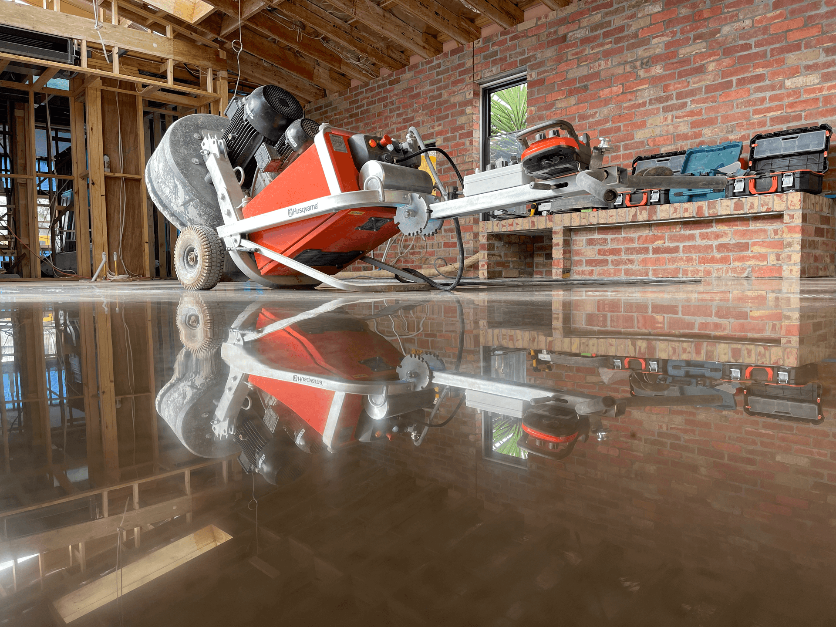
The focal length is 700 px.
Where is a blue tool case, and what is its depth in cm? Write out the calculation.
Pixel: (706, 168)
Endpoints: (677, 201), (731, 141)
Span in the image = sqrt((731 - 677)**2 + (201 - 141)**2) = 81 px
Physical span ~ 43.9 cm
Depth = focal length * physical span / span in the image = 700 * 43.9 / 81 = 379.4 cm
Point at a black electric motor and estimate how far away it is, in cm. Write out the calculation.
Pixel: (257, 125)
Endpoints: (230, 162), (282, 89)
Span in the image = sqrt((282 - 230)**2 + (162 - 89)**2) = 90 px
Physical span ~ 36.3 cm
Depth = focal length * physical span / span in the image = 700 * 36.3 / 90 = 282.3 cm
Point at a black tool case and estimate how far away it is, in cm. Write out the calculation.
Pixel: (785, 162)
Endpoints: (726, 190), (829, 141)
Span in the image = sqrt((829 - 726)**2 + (190 - 141)**2) = 114 px
Physical span ~ 58.0 cm
Depth = focal length * physical span / span in the image = 700 * 58.0 / 114 = 356.1 cm
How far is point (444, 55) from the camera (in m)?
5.48
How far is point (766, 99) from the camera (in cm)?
388.7
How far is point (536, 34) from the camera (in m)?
4.85
